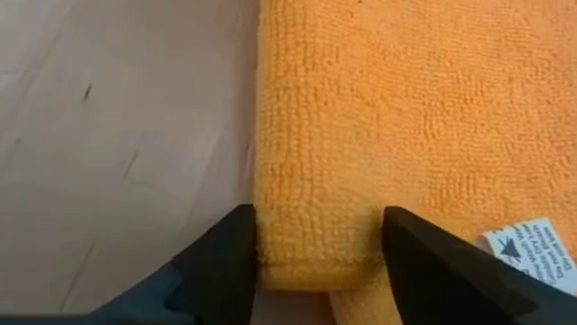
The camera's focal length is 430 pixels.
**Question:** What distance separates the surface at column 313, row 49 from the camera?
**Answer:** 11.0 cm

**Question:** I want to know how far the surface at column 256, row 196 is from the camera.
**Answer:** 10.1 cm

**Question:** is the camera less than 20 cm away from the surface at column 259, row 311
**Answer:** yes

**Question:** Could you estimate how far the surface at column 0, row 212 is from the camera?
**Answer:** 9.0 cm

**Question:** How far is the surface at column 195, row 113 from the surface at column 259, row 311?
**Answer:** 5.0 cm

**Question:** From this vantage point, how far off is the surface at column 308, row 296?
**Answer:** 10.7 cm

